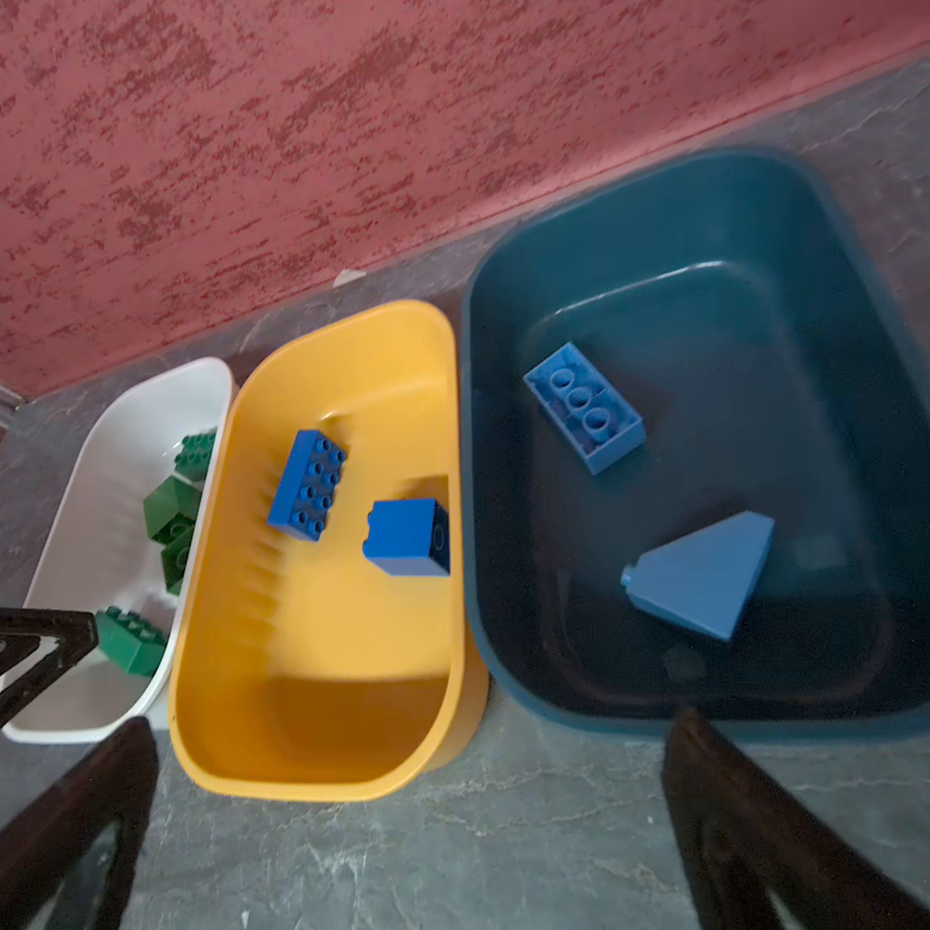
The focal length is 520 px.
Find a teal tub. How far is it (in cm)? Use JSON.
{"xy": [797, 242], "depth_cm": 24.0}
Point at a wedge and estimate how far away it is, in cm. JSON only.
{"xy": [707, 575], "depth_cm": 20.3}
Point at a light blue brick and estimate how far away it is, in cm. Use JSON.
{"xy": [583, 420], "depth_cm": 26.7}
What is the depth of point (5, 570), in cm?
53.3
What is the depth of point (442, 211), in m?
0.441
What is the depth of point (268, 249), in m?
0.490
